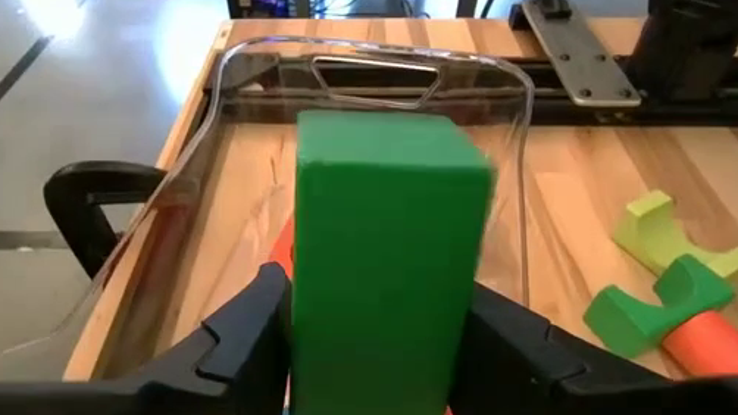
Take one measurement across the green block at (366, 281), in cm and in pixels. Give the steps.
Real size ≈ 3.0 cm
Endpoints: (291, 279), (472, 286)
Apparent size = √((472 − 291)² + (286 − 279)²) = 181 px
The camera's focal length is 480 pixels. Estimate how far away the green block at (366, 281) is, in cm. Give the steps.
Depth = focal length × real size ÷ apparent size = 480 × 3.0 ÷ 181 = 8.0 cm
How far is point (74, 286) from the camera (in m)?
1.289
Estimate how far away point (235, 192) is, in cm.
34.0
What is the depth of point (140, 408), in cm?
3.5
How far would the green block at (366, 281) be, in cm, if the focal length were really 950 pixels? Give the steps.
Depth = focal length × real size ÷ apparent size = 950 × 3.0 ÷ 181 = 15.7 cm
